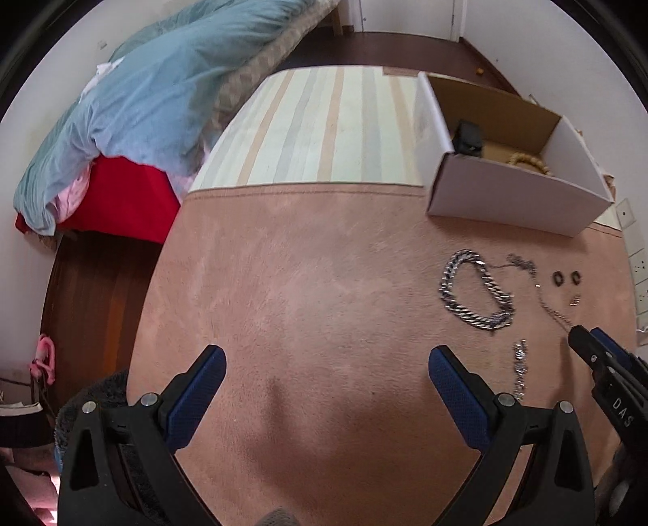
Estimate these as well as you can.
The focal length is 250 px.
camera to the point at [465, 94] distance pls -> Estimated at 16.2 cm.
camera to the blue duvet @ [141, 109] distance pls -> Estimated at 20.1 cm.
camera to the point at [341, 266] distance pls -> Estimated at 18.1 cm.
